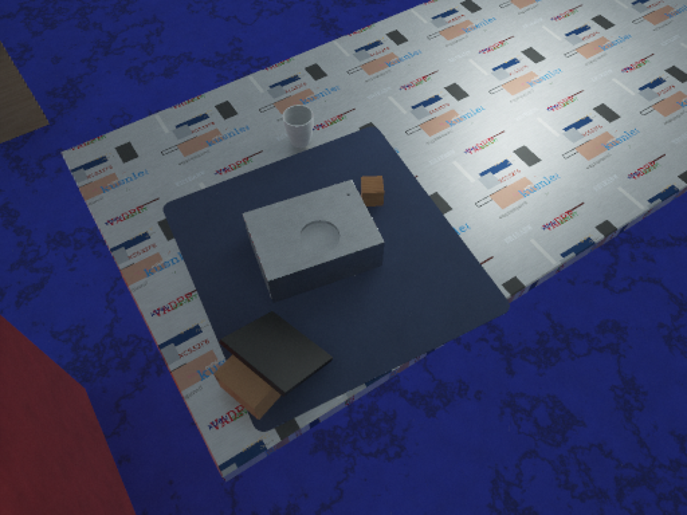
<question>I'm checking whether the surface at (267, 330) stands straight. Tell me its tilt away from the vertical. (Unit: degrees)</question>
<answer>58°</answer>
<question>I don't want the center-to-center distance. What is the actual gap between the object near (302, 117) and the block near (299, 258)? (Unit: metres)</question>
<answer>0.131m</answer>
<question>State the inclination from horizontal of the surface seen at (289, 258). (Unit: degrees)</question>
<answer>0°</answer>
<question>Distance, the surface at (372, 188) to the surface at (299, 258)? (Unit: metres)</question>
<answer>0.174m</answer>
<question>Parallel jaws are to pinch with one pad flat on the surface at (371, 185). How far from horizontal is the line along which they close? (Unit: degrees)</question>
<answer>89°</answer>
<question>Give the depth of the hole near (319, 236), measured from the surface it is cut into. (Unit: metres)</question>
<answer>0.005m</answer>
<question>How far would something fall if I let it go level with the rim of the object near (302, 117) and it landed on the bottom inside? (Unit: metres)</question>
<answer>0.055m</answer>
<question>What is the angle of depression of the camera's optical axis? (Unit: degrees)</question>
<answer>57°</answer>
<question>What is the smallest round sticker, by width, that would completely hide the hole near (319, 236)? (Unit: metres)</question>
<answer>0.054m</answer>
